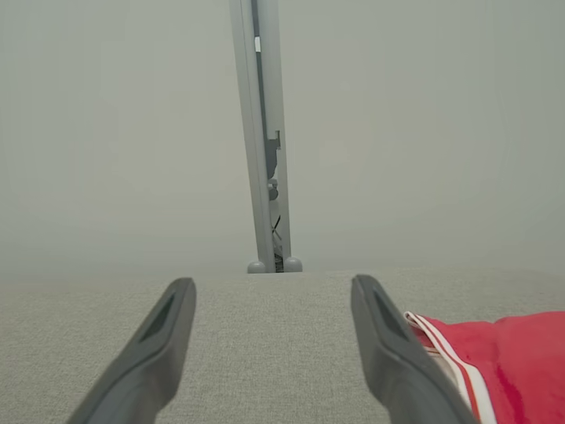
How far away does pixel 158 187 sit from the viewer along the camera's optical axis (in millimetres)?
755

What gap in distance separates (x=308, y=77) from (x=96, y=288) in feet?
1.59

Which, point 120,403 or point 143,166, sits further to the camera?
point 143,166

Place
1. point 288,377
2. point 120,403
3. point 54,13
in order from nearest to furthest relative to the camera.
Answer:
point 120,403 < point 288,377 < point 54,13

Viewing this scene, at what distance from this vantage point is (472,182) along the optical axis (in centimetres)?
74.7

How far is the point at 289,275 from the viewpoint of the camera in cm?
48.2

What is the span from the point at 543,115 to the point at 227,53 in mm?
563

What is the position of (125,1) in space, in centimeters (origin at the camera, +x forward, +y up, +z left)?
(66.3, 34.9, 26.0)

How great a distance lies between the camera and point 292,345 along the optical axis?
34.8cm

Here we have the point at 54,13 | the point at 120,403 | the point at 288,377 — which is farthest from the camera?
the point at 54,13

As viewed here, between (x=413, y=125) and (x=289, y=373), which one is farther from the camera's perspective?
(x=413, y=125)

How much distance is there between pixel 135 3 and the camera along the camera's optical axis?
0.67 meters

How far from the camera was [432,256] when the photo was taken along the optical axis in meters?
0.80

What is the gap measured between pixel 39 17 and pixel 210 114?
12.79 inches

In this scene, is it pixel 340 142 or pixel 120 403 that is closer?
pixel 120 403

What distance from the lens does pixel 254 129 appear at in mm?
727

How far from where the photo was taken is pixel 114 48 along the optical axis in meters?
0.68

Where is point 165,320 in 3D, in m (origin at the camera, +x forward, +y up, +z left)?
(0.091, -0.026, 0.028)

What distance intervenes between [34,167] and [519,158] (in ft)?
3.01

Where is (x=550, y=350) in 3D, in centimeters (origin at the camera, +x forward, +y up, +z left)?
(24.9, -9.1, -17.7)

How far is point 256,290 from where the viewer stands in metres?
0.45

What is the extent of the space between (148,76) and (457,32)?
0.53 m

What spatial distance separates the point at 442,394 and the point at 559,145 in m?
0.82
